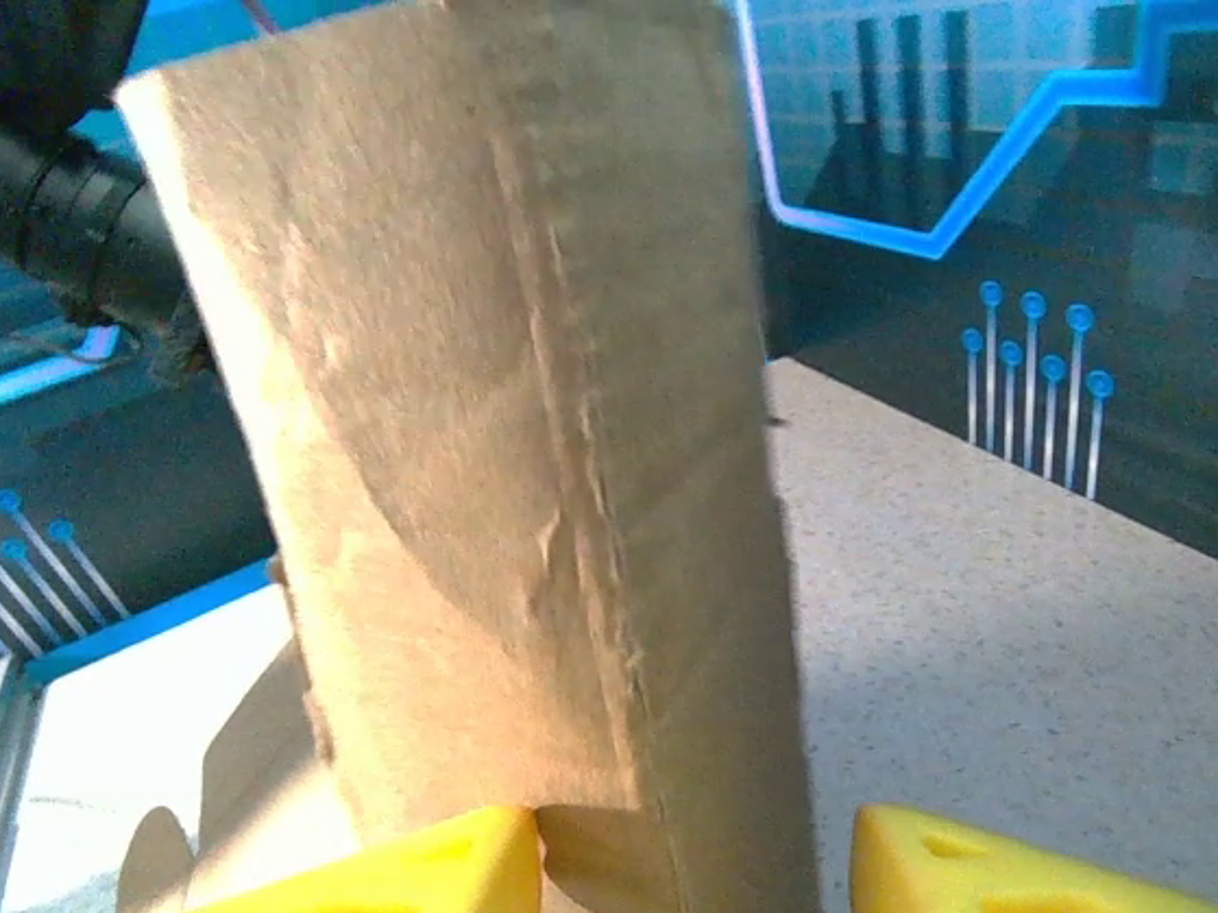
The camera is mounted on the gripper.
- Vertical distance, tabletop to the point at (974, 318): 4 inches
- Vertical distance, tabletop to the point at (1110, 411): 3 inches
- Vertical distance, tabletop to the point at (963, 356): 3 inches
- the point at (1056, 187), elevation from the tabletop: 8 inches
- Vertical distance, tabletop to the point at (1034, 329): 4 inches
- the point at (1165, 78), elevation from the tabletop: 10 inches
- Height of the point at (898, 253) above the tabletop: 5 inches
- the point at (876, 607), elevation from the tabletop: 0 inches
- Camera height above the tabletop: 14 inches
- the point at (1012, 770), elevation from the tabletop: 0 inches
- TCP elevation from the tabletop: 11 inches
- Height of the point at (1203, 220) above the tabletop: 8 inches
